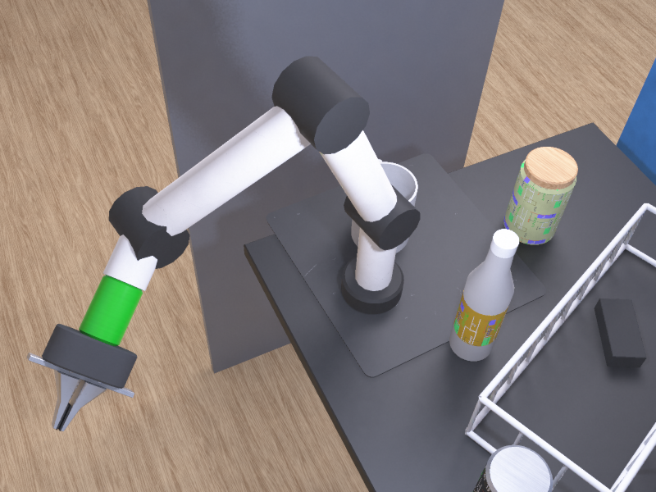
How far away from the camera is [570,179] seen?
1.085 m

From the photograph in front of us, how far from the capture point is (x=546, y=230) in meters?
1.158

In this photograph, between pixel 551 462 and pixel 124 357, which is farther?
pixel 551 462

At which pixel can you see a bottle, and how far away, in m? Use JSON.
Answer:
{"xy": [485, 300], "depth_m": 0.948}

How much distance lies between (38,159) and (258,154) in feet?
6.427

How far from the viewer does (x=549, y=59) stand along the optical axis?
2.932 meters

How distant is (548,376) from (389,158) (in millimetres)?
778

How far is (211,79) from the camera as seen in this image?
1.322 metres

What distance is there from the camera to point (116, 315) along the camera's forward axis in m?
0.872

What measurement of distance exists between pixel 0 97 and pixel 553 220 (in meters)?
2.202

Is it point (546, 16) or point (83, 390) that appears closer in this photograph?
point (83, 390)

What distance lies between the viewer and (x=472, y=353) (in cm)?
104.3

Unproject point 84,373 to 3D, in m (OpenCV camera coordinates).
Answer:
(-0.268, 0.141, 0.852)

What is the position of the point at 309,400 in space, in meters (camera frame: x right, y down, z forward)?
(-0.048, 0.405, 2.025)

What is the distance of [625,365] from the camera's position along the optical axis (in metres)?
1.059

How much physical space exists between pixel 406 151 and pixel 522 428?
93.2 cm

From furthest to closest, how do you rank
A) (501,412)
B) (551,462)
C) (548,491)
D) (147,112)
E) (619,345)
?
(147,112), (619,345), (551,462), (501,412), (548,491)

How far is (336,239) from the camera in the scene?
118.3cm
